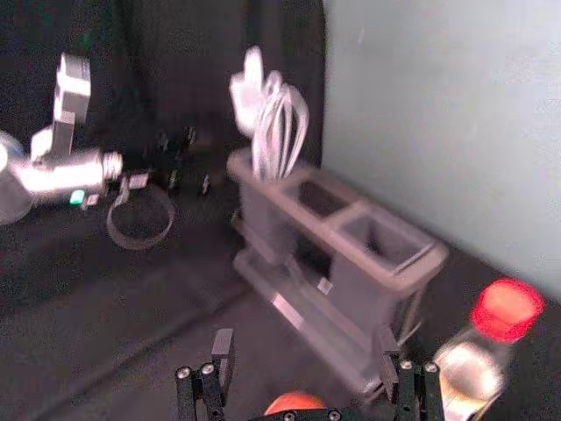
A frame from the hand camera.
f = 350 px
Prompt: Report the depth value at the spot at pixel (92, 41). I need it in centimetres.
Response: Approximately 71.2 centimetres

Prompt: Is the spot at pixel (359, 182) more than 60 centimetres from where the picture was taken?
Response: Yes

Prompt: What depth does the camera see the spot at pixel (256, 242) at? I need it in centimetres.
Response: Approximately 41.3 centimetres

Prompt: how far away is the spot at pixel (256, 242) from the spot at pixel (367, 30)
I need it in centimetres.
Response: Approximately 66.5 centimetres

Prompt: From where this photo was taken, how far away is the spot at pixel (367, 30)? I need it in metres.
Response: Approximately 0.819 metres

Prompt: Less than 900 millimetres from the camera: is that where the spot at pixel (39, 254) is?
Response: Yes

